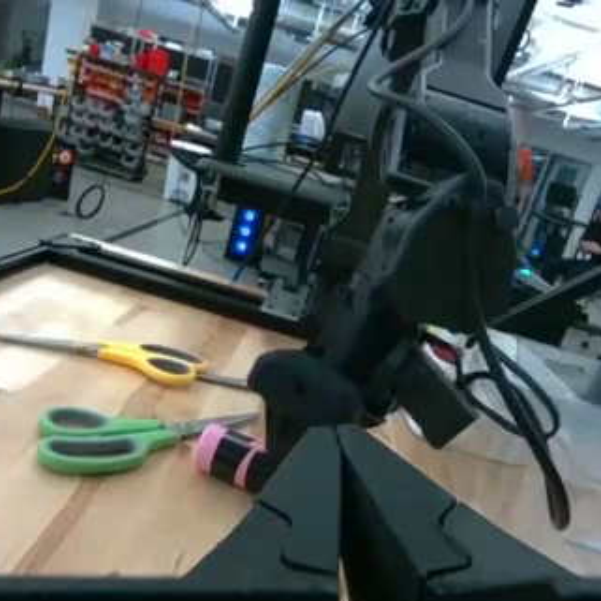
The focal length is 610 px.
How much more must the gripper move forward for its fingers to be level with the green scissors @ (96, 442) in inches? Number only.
10.2
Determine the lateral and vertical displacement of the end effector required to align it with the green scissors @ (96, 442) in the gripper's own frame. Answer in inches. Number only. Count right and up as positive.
-5.3, -5.6
